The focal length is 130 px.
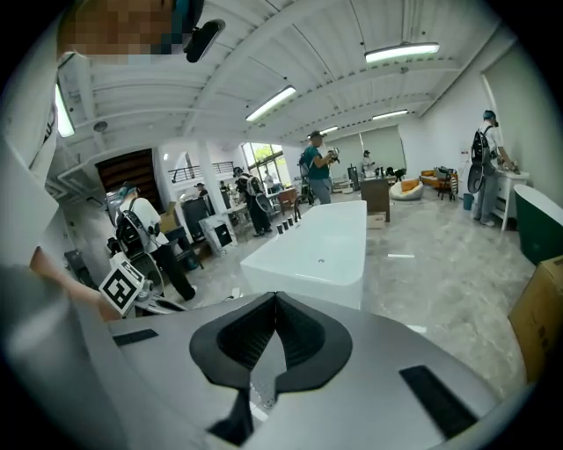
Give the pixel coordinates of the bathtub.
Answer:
(321,246)

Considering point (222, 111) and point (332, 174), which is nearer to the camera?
point (222, 111)

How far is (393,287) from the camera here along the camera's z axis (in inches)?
34.34

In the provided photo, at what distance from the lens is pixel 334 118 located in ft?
11.316

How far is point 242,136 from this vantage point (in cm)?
336.0

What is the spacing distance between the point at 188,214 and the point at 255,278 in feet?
8.885

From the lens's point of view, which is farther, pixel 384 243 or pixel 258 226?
pixel 258 226

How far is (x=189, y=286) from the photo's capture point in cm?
148.8

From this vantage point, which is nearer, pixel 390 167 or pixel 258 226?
pixel 258 226

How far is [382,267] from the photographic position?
113.8 centimetres

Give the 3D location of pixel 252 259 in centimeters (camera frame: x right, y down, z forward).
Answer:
(-19.0, 24.3, 91.7)

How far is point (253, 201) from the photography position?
278.8 centimetres

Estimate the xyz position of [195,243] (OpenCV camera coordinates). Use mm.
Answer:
(-1941, 405, 2766)

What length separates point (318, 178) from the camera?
2036 millimetres

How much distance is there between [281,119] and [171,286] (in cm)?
472.3

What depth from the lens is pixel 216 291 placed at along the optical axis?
1.524 meters

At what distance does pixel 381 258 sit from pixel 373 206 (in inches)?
43.98

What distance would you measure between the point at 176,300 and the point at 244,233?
2.039 m
